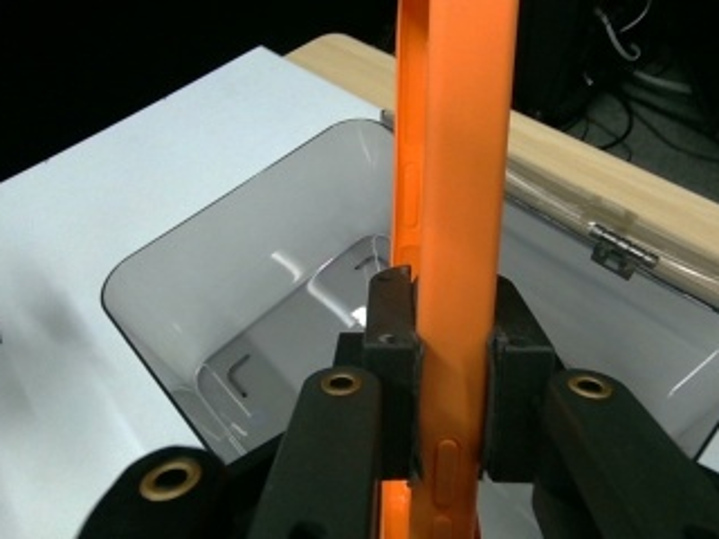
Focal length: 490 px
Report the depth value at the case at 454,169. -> 71mm
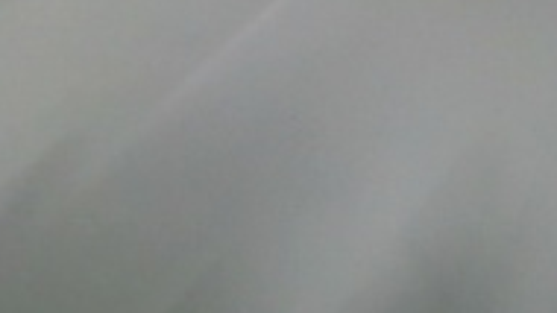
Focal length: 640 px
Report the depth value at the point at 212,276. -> 135mm
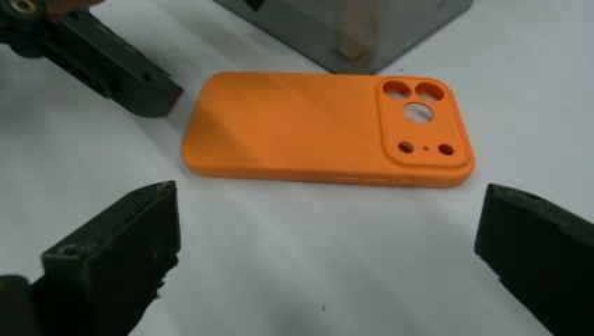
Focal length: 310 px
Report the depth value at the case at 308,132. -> 163mm
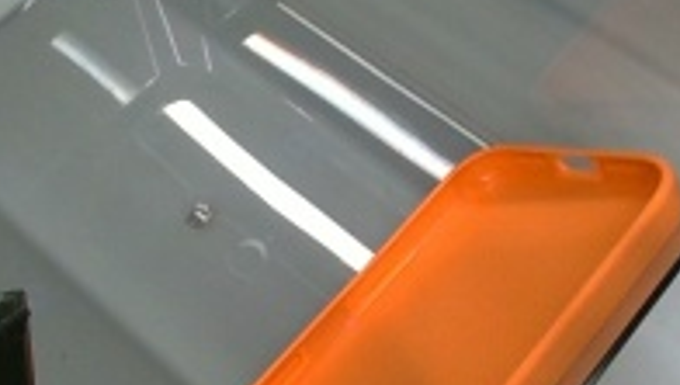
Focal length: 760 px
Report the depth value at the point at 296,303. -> 224mm
